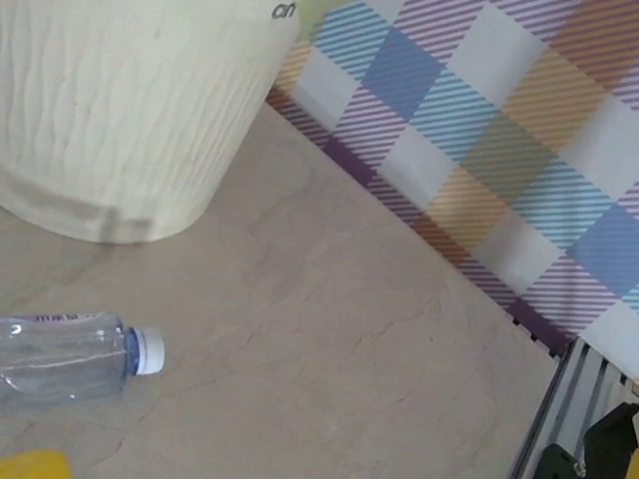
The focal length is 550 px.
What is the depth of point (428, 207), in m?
0.766
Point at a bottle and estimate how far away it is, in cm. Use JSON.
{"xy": [17, 360], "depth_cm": 31.4}
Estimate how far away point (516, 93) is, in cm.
65.1
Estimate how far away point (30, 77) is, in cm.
33.7
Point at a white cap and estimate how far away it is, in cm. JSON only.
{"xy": [150, 356], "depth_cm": 36.8}
